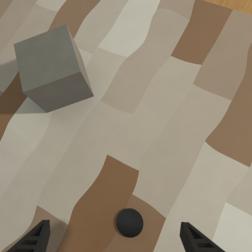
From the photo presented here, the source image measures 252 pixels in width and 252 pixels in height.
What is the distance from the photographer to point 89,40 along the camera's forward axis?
0.241m

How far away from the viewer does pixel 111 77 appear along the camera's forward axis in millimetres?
227

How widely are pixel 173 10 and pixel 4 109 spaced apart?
0.622 ft

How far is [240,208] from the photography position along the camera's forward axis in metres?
0.187

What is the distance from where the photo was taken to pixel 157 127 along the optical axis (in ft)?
0.688

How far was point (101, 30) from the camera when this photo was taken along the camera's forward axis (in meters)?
0.243

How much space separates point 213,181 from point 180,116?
0.183 ft

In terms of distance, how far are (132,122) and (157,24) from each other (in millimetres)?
102

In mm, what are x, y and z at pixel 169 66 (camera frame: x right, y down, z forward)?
(38, -53, 224)

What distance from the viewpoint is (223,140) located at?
0.202 meters

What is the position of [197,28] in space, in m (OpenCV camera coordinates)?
(0.066, -0.091, 0.233)

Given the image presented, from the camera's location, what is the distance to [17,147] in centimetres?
21.6

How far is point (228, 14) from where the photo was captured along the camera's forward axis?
0.768ft

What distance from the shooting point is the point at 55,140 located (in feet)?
0.703

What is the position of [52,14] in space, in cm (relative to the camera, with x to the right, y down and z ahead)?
(-8.0, -12.1, 25.5)
